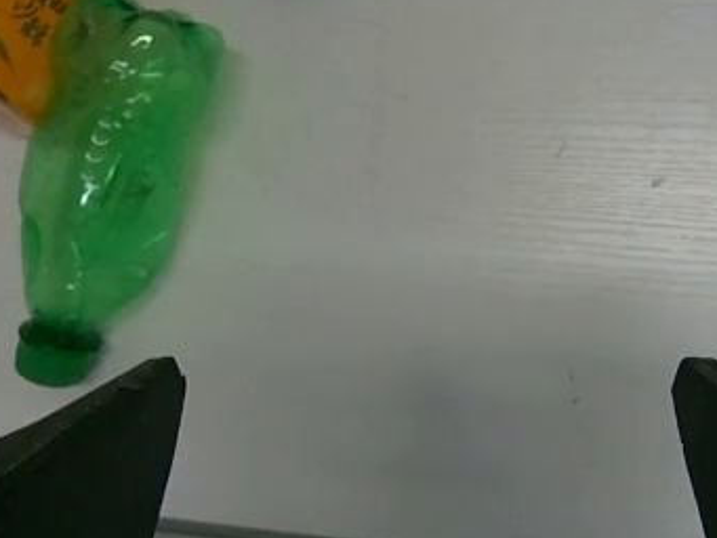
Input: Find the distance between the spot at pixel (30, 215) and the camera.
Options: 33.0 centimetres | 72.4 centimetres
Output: 33.0 centimetres
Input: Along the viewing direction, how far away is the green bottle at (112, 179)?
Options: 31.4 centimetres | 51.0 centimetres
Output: 31.4 centimetres
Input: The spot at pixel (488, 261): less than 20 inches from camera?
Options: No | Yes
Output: Yes
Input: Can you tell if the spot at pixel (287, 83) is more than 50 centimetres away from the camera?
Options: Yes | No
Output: No
